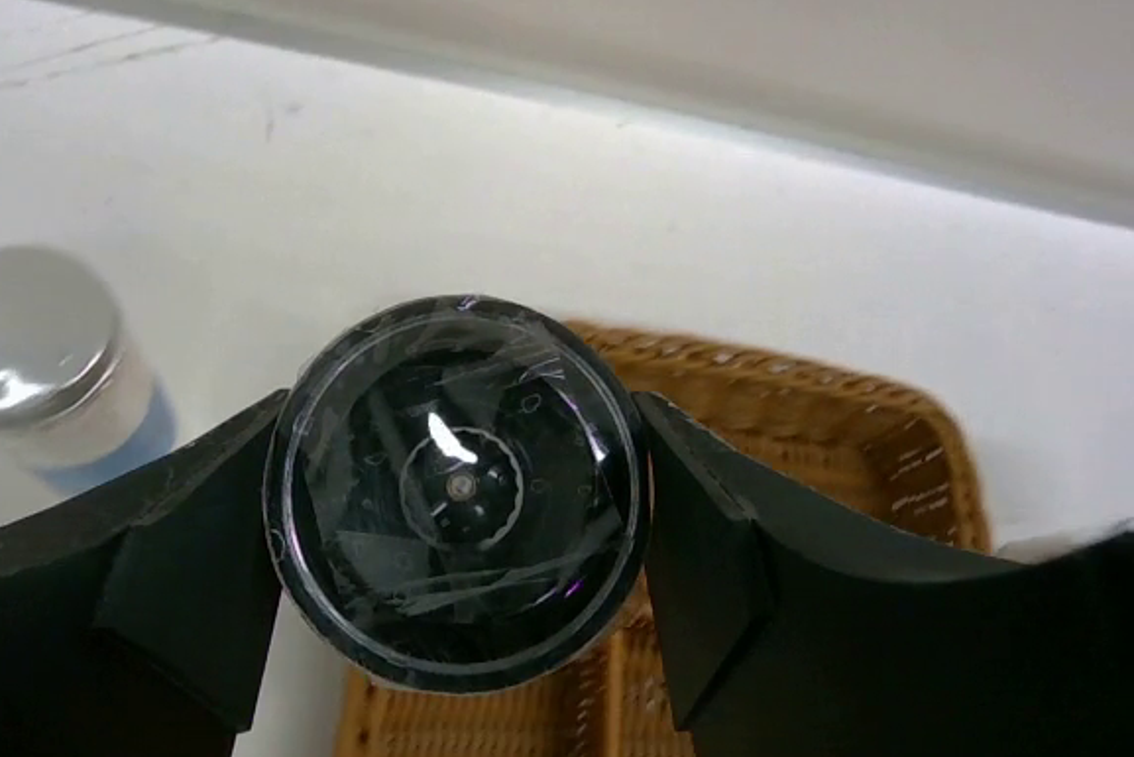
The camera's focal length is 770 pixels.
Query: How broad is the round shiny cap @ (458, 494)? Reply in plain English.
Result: roughly 6.2 cm
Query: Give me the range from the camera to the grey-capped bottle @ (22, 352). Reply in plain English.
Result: Maybe 23.2 cm.
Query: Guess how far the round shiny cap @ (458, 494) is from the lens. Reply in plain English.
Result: I'd estimate 12.6 cm.
